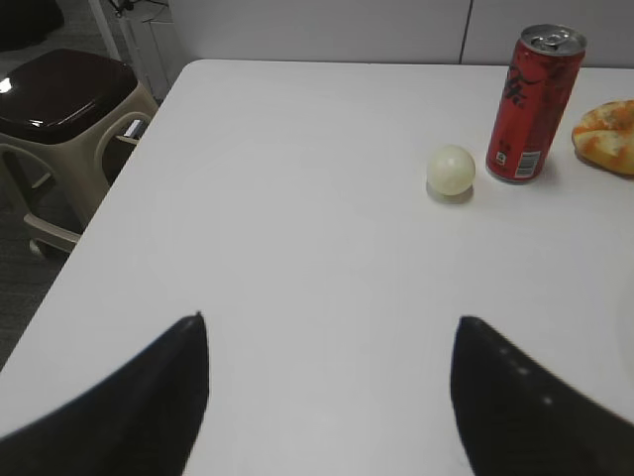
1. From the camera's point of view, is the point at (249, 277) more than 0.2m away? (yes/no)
Yes.
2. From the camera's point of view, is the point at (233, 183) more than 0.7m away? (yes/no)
No.
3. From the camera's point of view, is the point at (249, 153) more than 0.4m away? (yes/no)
Yes.
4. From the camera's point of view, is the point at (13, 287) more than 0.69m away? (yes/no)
Yes.
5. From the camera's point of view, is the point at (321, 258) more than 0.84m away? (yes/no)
No.
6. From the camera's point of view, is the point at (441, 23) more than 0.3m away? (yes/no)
Yes.
